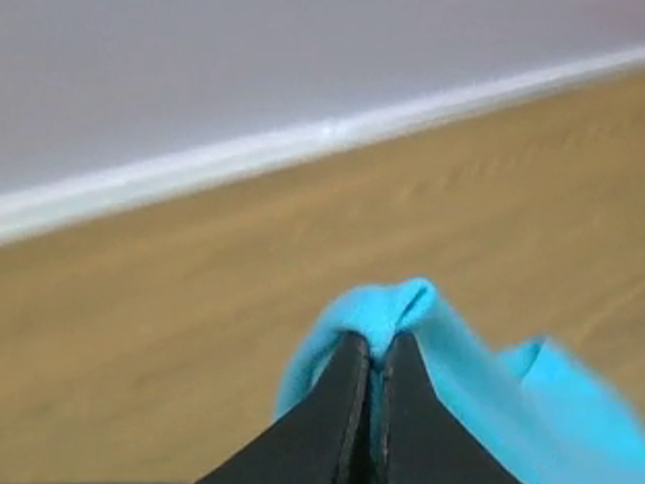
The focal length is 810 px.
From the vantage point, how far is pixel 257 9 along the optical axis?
56.9 centimetres

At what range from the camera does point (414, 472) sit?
0.267ft

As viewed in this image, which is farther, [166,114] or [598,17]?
[598,17]

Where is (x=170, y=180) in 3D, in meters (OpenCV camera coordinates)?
(-0.114, -0.047, 0.637)

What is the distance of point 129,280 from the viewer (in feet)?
1.91

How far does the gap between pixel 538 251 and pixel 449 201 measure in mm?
82

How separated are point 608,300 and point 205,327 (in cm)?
30.5

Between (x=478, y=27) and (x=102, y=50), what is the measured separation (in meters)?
0.31

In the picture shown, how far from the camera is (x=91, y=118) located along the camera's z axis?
0.59 metres

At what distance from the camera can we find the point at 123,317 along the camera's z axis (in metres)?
0.56

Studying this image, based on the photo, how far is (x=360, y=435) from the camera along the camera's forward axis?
0.10 meters

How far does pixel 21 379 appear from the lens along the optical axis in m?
0.53

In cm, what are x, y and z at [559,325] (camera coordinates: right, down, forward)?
(17.8, 6.3, 59.1)

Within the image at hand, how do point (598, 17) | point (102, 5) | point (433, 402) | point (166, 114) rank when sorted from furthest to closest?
point (598, 17), point (166, 114), point (102, 5), point (433, 402)

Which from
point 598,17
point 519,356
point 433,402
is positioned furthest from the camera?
point 598,17

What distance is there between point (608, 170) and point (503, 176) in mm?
101

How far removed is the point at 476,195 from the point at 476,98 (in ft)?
0.38

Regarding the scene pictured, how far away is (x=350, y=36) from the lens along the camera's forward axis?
626 mm

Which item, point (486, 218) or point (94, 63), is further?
point (486, 218)

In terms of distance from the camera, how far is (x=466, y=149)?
0.69m

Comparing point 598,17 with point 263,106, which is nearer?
point 263,106

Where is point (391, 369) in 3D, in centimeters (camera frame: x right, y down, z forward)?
(1.0, 1.9, 11.9)

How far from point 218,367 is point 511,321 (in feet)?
0.70
